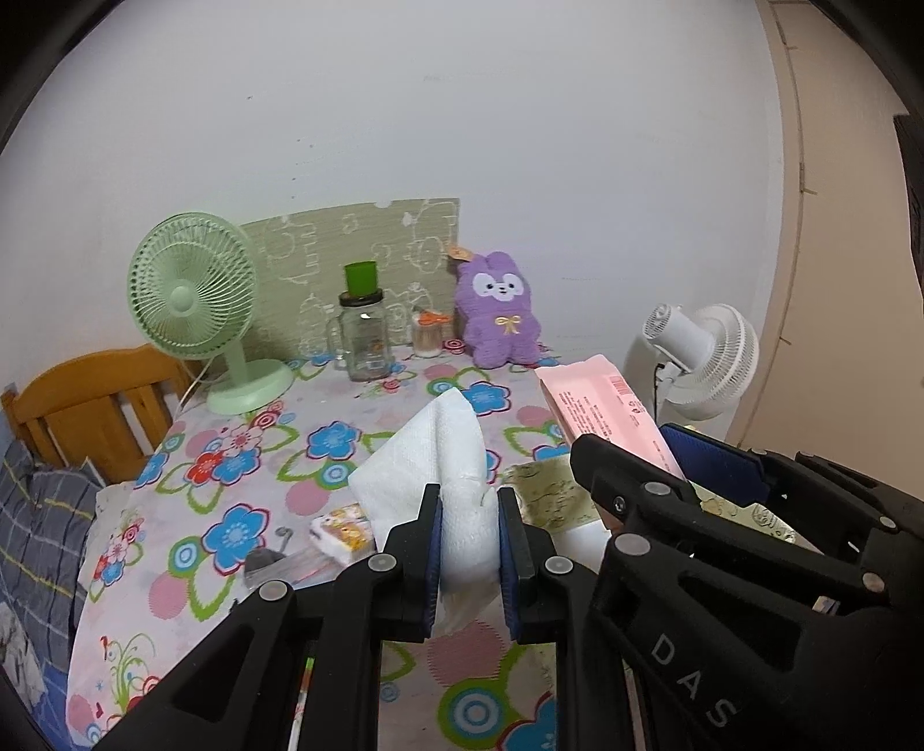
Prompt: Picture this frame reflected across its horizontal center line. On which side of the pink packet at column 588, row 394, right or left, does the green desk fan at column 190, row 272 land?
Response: left

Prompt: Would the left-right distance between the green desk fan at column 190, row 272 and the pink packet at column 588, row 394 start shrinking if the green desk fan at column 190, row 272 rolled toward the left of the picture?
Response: no

